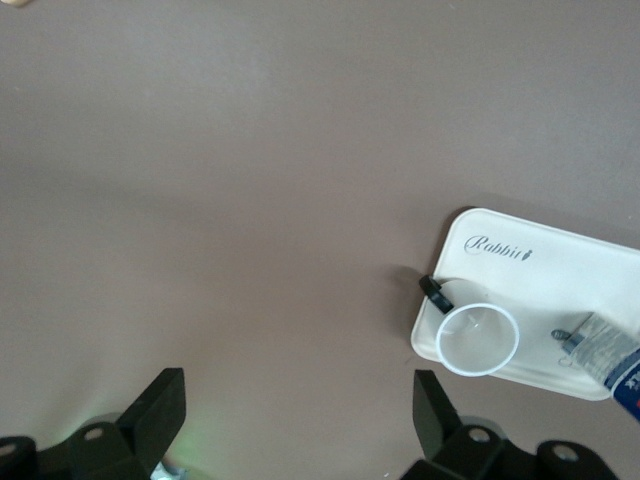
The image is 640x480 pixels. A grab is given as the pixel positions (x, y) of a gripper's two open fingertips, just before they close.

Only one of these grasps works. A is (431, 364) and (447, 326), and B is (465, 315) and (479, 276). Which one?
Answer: B

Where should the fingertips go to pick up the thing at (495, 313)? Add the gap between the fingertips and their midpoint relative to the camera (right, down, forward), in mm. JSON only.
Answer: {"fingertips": [[418, 316], [453, 324]], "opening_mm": 44, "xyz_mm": [138, 93, 474]}

